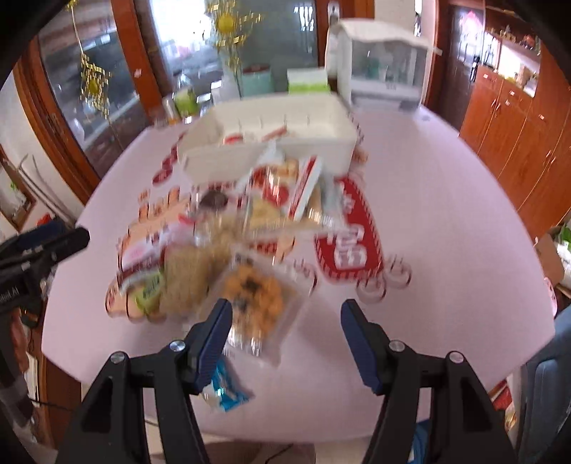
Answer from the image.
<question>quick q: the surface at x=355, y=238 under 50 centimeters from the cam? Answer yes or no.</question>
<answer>yes</answer>
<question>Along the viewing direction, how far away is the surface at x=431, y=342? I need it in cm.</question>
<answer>20.3 centimeters</answer>
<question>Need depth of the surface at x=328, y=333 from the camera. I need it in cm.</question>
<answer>22.8 centimeters</answer>
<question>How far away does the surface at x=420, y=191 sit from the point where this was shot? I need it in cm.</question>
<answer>33.7 centimeters</answer>
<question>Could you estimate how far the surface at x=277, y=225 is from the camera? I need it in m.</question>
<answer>0.289 meters</answer>
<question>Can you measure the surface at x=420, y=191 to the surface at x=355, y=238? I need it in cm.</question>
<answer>18.1 centimeters</answer>
